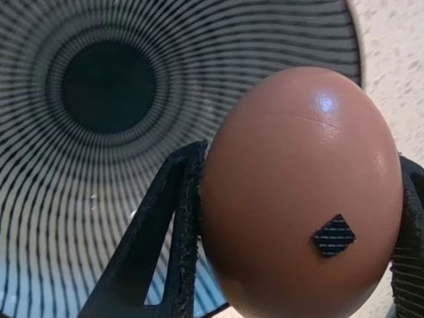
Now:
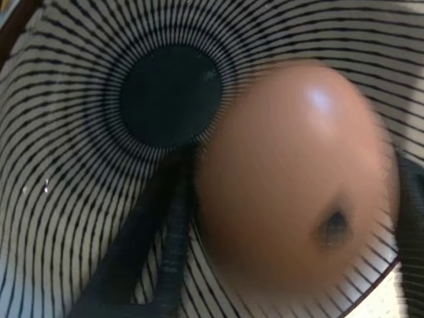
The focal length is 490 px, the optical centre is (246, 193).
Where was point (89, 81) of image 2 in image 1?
[28, 73]
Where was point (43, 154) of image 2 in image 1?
out of view
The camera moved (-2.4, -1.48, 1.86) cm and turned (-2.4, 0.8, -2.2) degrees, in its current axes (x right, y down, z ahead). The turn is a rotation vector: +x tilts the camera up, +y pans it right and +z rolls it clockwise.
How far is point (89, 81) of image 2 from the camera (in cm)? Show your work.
Same point in image 1: (28, 73)
Lens distortion: small
With the camera's turn undone = (28, 73) rotated by (2.4, -0.8, 2.2) degrees = (22, 42)
Parallax in x = 22 − 89 = -67 px
Pixels from centre = 22 − 246 = -224 px
Depth = (focal length × move right − pixels from centre × move ahead) / parallax = (490 × (-2.4) − (-224) × 1.86) / (-67) = (-1176 − (-416.64)) / (-67) = -759.36 / (-67) = 11.3 cm
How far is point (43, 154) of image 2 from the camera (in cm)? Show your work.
Same point in image 1: out of view, so can't triangulate
Estimated depth ≈ 10.8 cm
